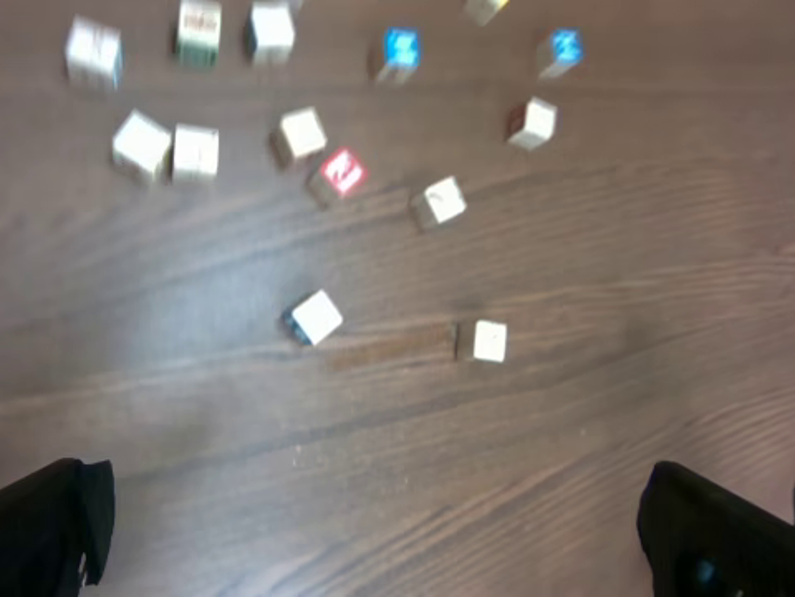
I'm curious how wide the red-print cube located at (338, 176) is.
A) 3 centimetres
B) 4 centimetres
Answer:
B)
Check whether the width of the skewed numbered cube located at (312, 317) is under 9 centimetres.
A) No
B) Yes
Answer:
B)
